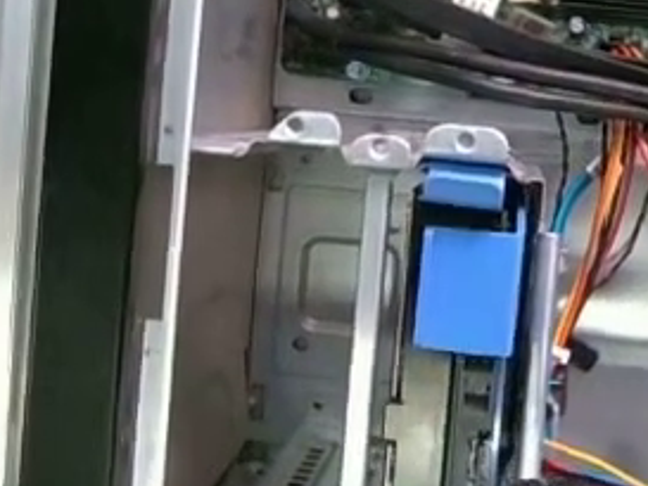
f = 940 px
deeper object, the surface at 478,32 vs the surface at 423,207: The surface at 478,32
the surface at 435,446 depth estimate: 8.1 inches
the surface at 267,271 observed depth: 14.4 inches
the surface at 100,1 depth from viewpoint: 7.4 inches
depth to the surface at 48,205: 7.7 inches
